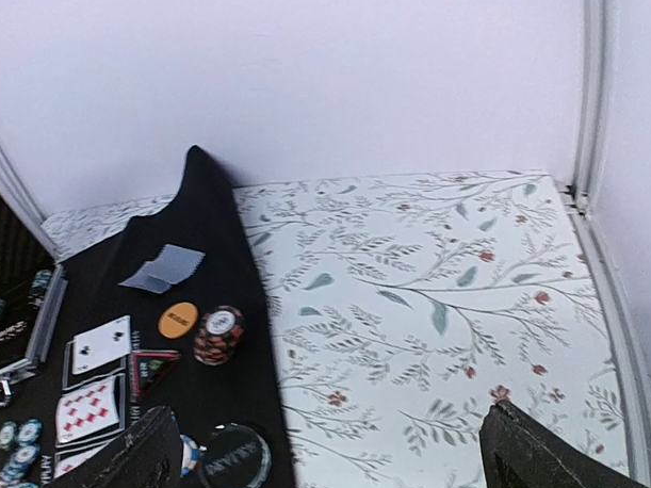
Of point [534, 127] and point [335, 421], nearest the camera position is point [335, 421].
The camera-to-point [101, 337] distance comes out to 15 inches.
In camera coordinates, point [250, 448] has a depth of 10 inches.
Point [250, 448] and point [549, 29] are 20 inches apart.
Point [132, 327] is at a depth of 15 inches.
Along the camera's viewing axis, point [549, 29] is 12 inches out.
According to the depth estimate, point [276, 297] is 15 inches from the camera.
